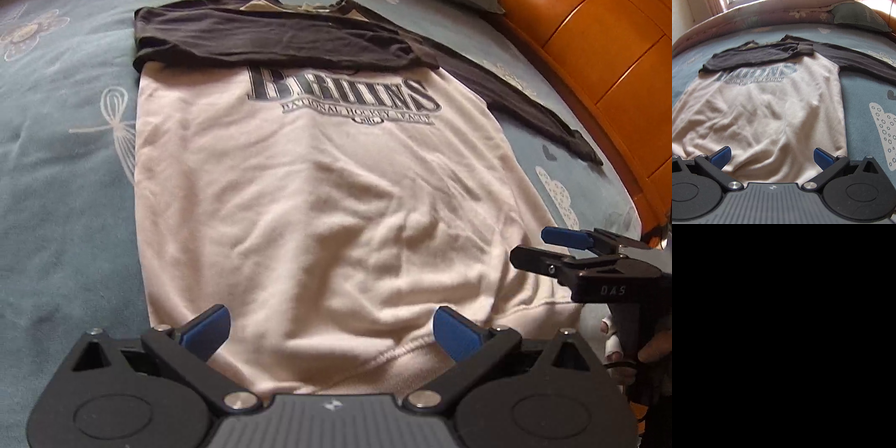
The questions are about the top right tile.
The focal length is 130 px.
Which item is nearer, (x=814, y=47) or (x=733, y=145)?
(x=733, y=145)

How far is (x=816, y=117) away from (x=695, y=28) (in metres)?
1.359

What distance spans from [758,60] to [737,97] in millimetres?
161

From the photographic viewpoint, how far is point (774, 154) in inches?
6.44

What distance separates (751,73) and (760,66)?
0.125 ft

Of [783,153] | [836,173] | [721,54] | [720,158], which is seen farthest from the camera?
[721,54]

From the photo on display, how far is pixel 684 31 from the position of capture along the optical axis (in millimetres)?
1450

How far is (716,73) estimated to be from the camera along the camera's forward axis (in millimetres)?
360

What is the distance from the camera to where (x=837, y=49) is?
0.381m

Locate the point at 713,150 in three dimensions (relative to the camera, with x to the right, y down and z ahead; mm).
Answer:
(-115, 61, 180)

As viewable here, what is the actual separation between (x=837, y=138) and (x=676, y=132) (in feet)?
1.018

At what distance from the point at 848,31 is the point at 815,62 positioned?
521 mm

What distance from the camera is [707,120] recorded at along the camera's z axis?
0.227 meters

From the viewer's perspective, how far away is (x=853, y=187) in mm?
50

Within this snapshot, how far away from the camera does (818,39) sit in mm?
467

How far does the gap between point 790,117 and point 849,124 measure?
3.92 inches

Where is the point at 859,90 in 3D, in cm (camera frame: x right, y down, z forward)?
(16.3, -4.7, 24.2)

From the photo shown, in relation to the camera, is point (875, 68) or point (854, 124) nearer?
point (854, 124)

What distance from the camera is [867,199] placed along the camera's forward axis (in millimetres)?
39

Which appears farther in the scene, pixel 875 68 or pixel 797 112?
pixel 875 68

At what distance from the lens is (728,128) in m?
0.207

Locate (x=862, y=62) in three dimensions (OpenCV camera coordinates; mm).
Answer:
(230, -144, 305)

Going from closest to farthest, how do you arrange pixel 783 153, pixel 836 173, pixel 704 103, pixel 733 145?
pixel 836 173 < pixel 783 153 < pixel 733 145 < pixel 704 103
